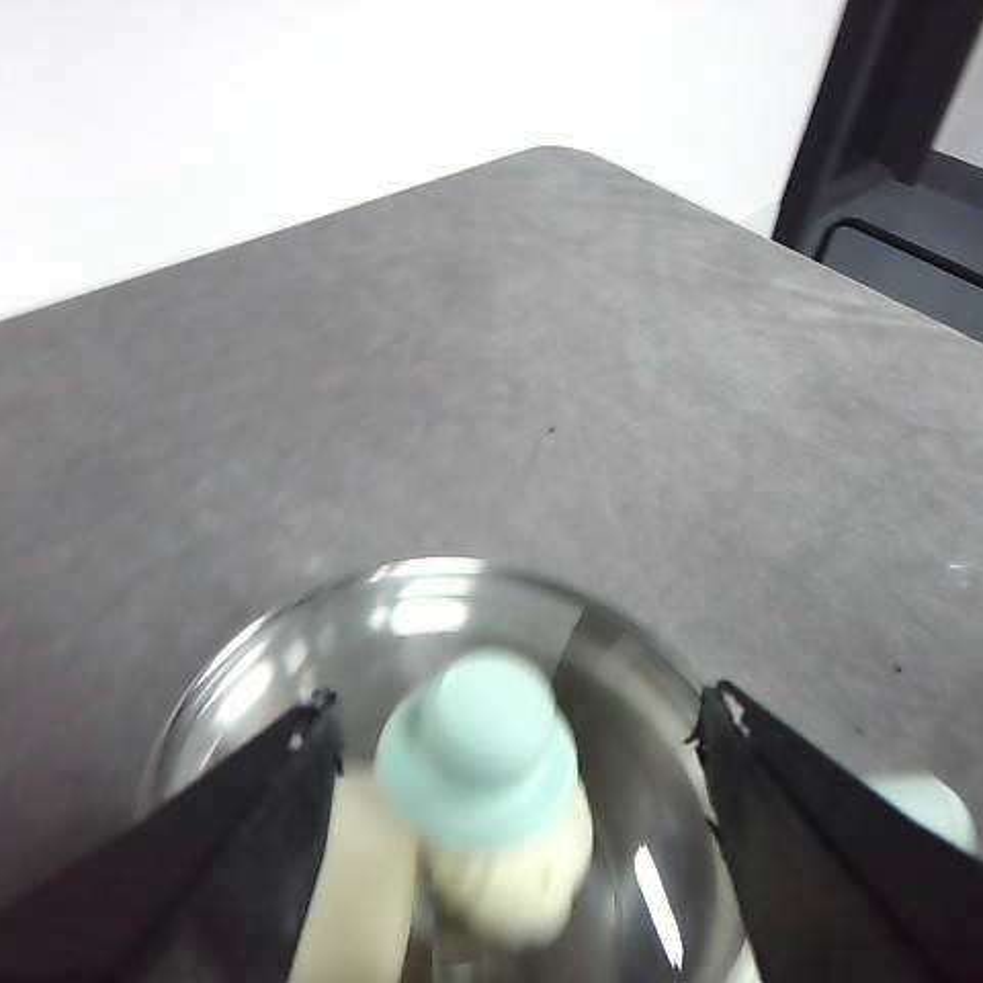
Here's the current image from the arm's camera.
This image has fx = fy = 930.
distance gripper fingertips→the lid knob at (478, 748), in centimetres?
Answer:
9.1
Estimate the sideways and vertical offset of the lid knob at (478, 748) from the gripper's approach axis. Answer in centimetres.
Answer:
left 1.1; down 5.6
